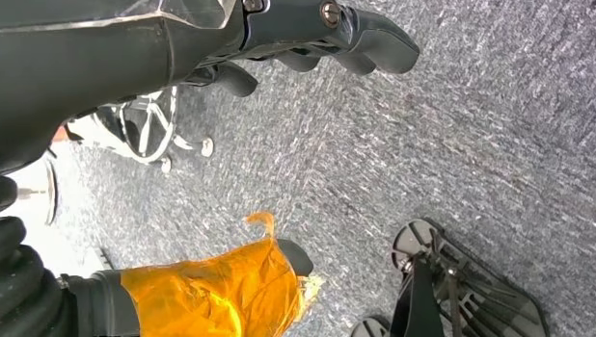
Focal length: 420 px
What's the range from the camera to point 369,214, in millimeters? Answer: 612 mm
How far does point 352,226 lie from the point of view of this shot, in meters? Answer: 0.634 m
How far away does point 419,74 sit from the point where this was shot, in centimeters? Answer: 55.0 cm
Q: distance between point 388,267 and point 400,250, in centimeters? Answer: 4.9 cm
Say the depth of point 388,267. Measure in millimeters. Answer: 593 mm
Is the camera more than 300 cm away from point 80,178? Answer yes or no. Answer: no
